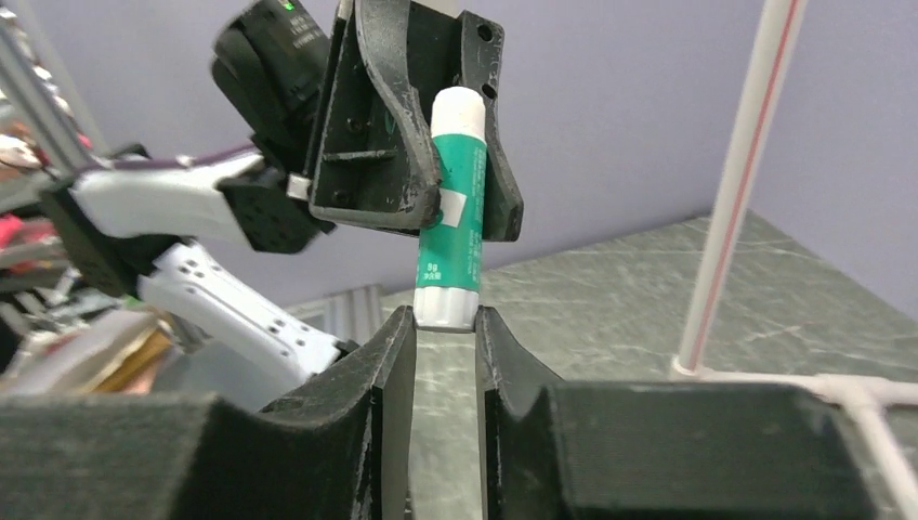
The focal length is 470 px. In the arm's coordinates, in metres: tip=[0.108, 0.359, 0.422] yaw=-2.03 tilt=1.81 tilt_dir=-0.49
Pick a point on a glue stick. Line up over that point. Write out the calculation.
Glue stick: at (447, 286)
Going straight down, the gripper lands at: (449, 316)
Error right in the picture ≈ 0.001 m
Error up in the picture ≈ -0.007 m (measured in the arm's xy plane; from this camera angle, the point appears above the landing spot)
Picture right, in the arm's axes = (cos(yaw), sin(yaw)) = (cos(-2.03), sin(-2.03)) = (-0.443, -0.896)
Picture up, in the arm's axes = (-sin(yaw), cos(yaw)) = (0.896, -0.443)
Move = error right × picture right + error up × picture up = 0.001 × (-0.443, -0.896) + (-0.007) × (0.896, -0.443) = (-0.007, 0.002) m
Goal = tip + move = (0.108, 0.359) + (-0.007, 0.002) = (0.101, 0.361) m
Distance to move = √((-0.007)² + 0.002²) = 0.007 m
Already lined up (within 0.02 m)? 0.007 < 0.02, so yes
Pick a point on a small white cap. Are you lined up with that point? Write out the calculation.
Small white cap: at (457, 116)
Going straight down, the gripper lands at: (449, 316)
Error right in the picture ≈ 0.008 m
Error up in the picture ≈ 0.032 m
Picture right, in the arm's axes = (cos(yaw), sin(yaw)) = (cos(-2.03), sin(-2.03)) = (-0.443, -0.896)
Picture up, in the arm's axes = (-sin(yaw), cos(yaw)) = (0.896, -0.443)
Move = error right × picture right + error up × picture up = 0.008 × (-0.443, -0.896) + 0.032 × (0.896, -0.443) = (0.025, -0.021) m
Goal = tip + move = (0.108, 0.359) + (0.025, -0.021) = (0.133, 0.338) m
Distance to move = √(0.025² + (-0.021)²) = 0.033 m
Lined up (within 0.02 m)? 0.033 ≥ 0.02, so no
